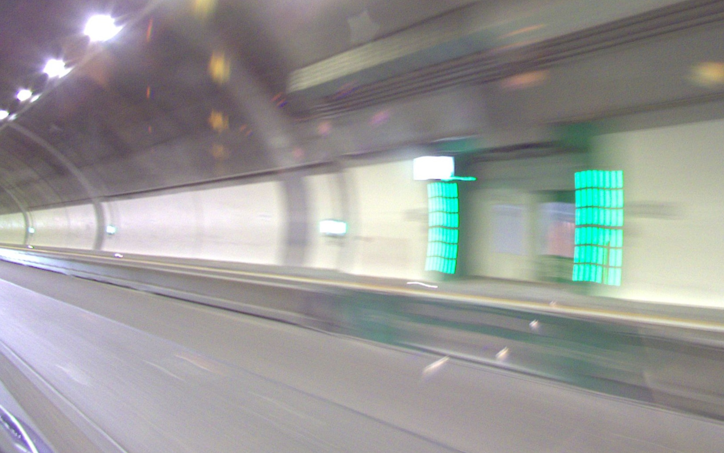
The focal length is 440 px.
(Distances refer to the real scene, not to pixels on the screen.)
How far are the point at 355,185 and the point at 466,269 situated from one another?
391cm

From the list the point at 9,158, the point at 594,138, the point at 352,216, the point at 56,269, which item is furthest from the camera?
the point at 9,158

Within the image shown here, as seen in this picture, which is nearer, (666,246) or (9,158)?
(666,246)

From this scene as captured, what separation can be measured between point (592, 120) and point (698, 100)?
5.27ft

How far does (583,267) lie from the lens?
31.2 ft

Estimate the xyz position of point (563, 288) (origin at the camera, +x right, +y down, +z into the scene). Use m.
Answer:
(4.19, 1.26, 9.06)

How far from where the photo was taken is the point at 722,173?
6.97 m

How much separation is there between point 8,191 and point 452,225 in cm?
4574

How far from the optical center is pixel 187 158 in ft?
61.5

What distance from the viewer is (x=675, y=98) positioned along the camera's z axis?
7.06m

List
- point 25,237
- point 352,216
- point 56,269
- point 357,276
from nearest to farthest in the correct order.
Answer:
point 357,276 < point 352,216 < point 56,269 < point 25,237

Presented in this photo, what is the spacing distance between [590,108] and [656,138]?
3.88 feet

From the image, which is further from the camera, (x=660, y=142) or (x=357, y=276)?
(x=357, y=276)

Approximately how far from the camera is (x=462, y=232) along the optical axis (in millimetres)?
10667

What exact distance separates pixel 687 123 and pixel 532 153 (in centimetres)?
323

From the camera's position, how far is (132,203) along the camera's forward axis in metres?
24.9

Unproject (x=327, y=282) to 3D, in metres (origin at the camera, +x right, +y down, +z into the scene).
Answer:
(-0.89, 1.39, 11.45)

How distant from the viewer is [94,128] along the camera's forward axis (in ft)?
70.1

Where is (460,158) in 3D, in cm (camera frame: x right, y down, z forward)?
(235, -159, 1046)

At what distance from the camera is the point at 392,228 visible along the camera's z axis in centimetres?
1177

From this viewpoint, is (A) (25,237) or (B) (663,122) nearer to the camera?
(B) (663,122)

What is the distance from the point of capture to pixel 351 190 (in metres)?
12.7

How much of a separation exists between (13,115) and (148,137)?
9.81m
